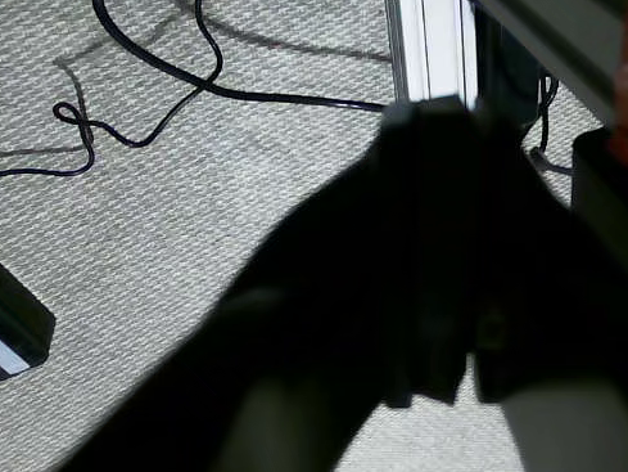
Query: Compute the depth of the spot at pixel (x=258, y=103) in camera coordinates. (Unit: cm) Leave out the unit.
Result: 57.9
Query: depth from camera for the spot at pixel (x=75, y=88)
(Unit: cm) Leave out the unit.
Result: 57.1
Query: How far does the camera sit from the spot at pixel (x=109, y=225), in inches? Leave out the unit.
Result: 25.2
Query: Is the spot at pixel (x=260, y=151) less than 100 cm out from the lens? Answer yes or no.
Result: yes
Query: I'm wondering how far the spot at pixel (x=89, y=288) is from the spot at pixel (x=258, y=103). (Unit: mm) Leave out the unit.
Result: 239
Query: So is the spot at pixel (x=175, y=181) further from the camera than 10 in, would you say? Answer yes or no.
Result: yes
